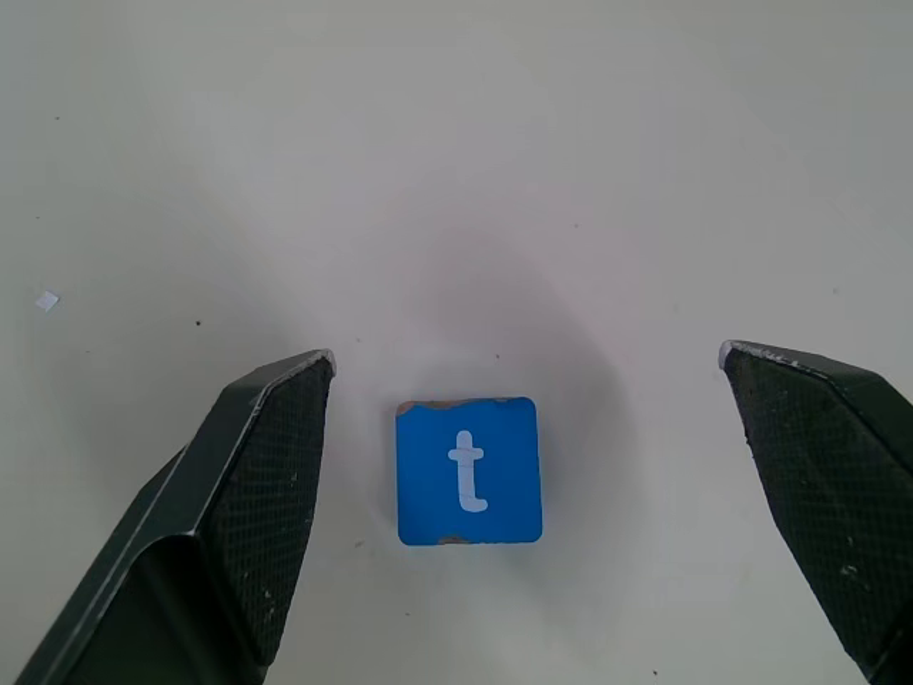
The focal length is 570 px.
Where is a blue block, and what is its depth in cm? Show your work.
Position in the image: (467, 455)
Edge pixels: (396, 474), (537, 469)
Size in pixels = √((537 - 396)² + (474 - 469)²) = 141 px
Real size ≈ 2.8 cm
Depth = focal length · real size / size in pixels = 570 · 2.8 / 141 = 11.3 cm
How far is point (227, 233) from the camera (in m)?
0.134
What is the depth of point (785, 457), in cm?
8.3
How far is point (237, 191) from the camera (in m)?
0.136
